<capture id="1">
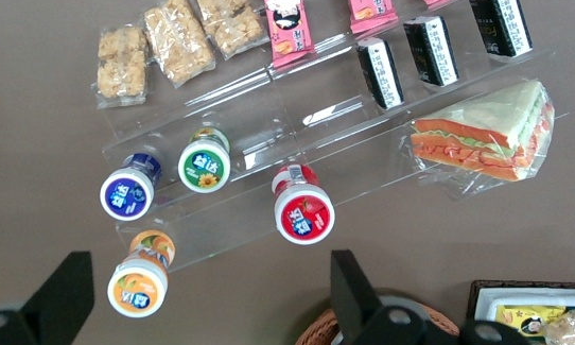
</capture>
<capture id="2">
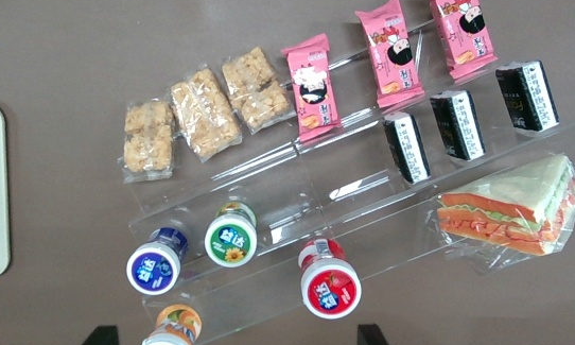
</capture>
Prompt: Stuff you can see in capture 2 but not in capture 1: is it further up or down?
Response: Up.

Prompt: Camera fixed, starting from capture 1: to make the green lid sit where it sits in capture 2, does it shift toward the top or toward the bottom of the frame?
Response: Toward the bottom.

